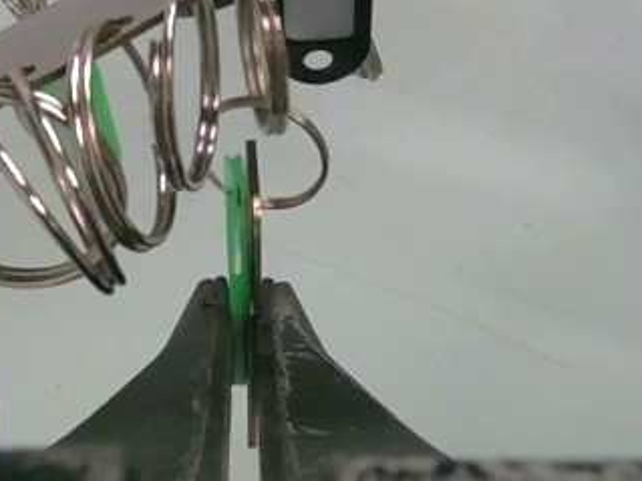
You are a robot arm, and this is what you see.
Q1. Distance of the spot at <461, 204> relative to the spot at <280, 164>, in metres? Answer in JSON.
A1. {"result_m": 0.096}

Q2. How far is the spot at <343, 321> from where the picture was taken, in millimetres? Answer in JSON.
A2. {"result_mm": 385}

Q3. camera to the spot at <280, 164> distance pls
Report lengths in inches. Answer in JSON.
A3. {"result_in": 18.0}

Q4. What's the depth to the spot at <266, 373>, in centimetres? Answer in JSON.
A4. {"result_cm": 10.4}

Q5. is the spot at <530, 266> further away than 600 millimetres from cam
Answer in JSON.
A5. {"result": false}

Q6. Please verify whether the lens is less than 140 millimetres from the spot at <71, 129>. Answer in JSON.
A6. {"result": true}

